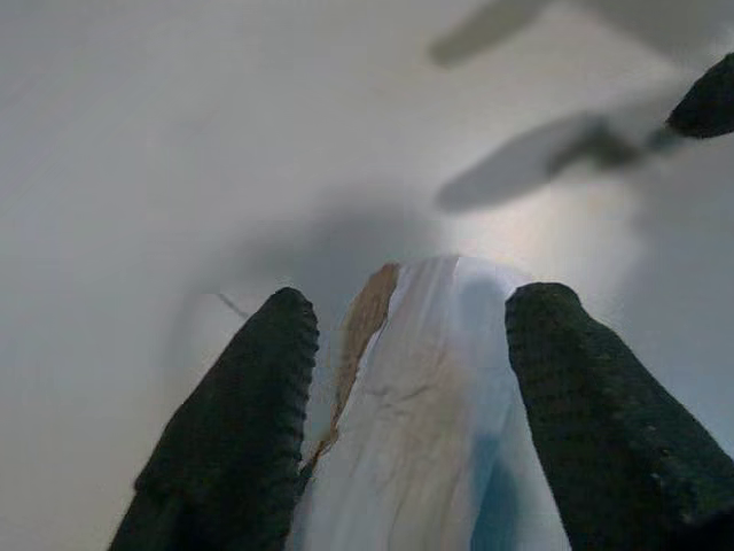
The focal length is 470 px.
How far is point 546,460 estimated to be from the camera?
7.6cm

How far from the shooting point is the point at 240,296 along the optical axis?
15.6 cm

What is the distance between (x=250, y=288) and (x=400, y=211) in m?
0.056

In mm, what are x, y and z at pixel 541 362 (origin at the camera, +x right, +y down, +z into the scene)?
(29, 15, 79)

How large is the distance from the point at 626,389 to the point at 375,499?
6.2 centimetres

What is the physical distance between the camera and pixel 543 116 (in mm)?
167

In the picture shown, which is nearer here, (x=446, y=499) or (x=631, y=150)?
(x=446, y=499)

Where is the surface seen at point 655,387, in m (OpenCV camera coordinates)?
(0.040, 0.016, 0.065)

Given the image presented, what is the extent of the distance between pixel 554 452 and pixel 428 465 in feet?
0.131

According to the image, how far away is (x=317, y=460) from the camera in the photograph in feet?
0.344

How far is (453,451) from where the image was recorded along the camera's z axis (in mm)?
107

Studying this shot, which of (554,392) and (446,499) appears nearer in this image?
(554,392)

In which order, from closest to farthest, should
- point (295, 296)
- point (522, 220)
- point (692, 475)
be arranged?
point (692, 475) → point (295, 296) → point (522, 220)

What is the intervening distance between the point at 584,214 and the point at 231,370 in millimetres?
124

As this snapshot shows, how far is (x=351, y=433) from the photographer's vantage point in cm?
10.9

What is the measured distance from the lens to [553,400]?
0.073 m

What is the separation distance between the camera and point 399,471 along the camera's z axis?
0.105 metres

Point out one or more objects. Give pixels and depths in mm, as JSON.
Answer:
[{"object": "packet", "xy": [424, 380], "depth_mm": 117}]
